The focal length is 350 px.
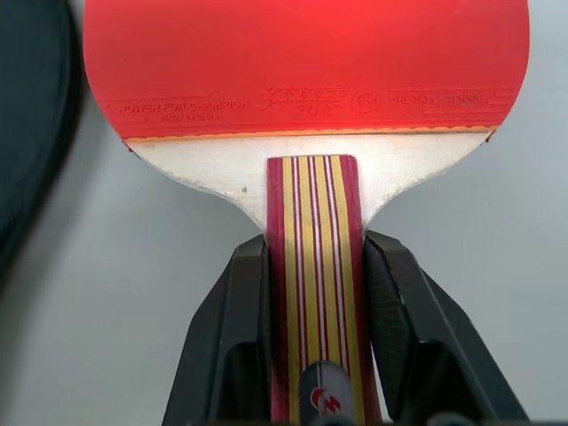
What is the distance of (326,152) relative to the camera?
0.322 feet

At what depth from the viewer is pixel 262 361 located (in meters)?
0.06

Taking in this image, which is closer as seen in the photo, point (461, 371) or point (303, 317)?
point (461, 371)

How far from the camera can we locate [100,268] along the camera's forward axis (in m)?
0.12

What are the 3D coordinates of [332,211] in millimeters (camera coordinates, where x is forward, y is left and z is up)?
(87, -13, 0)

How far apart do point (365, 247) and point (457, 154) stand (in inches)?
1.61

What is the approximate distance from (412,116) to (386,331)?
0.06m

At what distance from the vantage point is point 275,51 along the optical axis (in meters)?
0.10

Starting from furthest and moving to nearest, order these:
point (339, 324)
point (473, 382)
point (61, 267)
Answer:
point (61, 267) → point (339, 324) → point (473, 382)

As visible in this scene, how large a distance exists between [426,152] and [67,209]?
12.1 centimetres

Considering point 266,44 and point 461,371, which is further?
point 266,44

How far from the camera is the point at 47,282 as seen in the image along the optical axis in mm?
119

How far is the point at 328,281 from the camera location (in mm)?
80

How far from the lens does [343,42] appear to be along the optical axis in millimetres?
101

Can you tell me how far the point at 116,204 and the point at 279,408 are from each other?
89mm

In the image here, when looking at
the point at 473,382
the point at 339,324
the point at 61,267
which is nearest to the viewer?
the point at 473,382

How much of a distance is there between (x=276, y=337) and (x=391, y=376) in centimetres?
2.5

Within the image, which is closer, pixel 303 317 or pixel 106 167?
pixel 303 317

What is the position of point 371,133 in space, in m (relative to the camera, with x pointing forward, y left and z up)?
(0.099, -0.027, 0.022)

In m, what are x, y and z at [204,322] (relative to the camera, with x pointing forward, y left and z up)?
(0.064, 0.013, -0.020)

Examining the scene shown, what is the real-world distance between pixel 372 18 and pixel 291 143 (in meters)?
0.04

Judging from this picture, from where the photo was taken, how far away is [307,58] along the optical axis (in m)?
0.10

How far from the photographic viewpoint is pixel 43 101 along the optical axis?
13.2 cm
